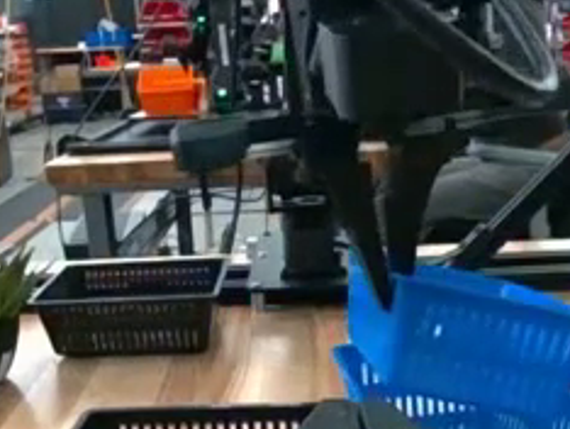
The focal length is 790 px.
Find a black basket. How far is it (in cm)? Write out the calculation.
Pixel: (125, 308)
Edge pixels: (38, 311), (213, 304)
Apparent span = √((213 - 38)² + (311 - 304)²) = 175 px
Real span ≈ 14.1 cm
Depth = focal length × real span / apparent span = 790 × 14.1 / 175 = 63.7 cm
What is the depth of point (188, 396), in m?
0.579
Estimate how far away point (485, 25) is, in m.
0.315
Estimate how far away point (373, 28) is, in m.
0.303
